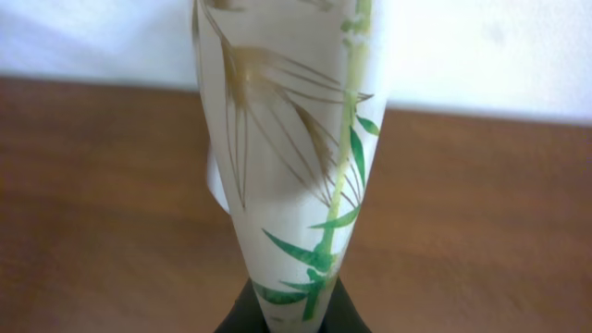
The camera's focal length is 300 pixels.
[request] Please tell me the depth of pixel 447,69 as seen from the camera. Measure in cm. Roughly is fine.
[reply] 27 cm
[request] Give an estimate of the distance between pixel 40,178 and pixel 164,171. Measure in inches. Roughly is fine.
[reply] 6 in
